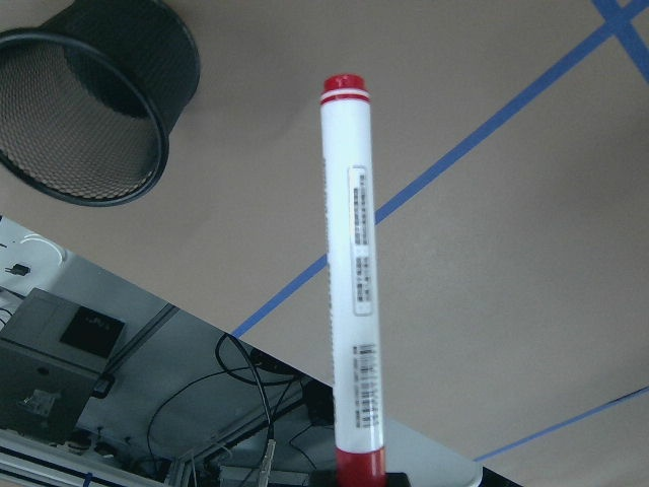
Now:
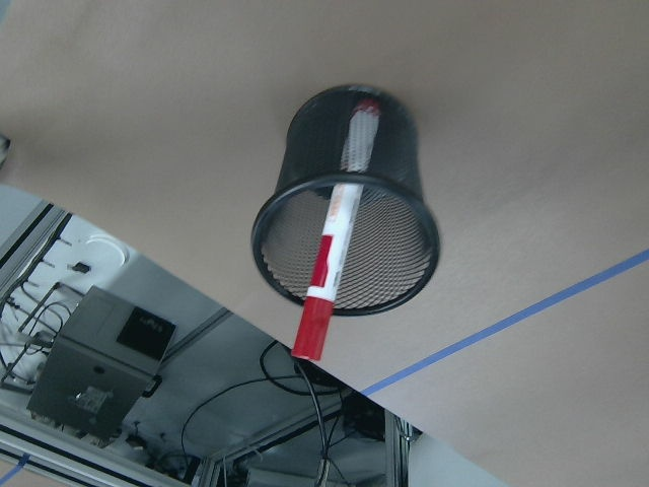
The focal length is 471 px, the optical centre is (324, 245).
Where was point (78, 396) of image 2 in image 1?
[26, 400]
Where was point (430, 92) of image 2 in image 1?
out of view
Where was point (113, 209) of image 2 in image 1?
out of view
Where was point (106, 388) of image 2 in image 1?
[53, 389]
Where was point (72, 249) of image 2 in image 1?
[8, 250]
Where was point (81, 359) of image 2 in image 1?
[23, 361]
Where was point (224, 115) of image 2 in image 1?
out of view
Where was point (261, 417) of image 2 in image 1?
[225, 412]
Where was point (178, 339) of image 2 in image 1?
[130, 337]
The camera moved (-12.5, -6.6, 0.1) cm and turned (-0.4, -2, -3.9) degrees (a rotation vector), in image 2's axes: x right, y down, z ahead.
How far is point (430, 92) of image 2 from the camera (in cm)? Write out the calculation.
Same point in image 1: out of view, so can't triangulate
Depth by eye ≈ 27.3 cm
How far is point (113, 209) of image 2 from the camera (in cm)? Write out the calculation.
Same point in image 1: out of view, so can't triangulate
Depth by eye ≈ 34.8 cm
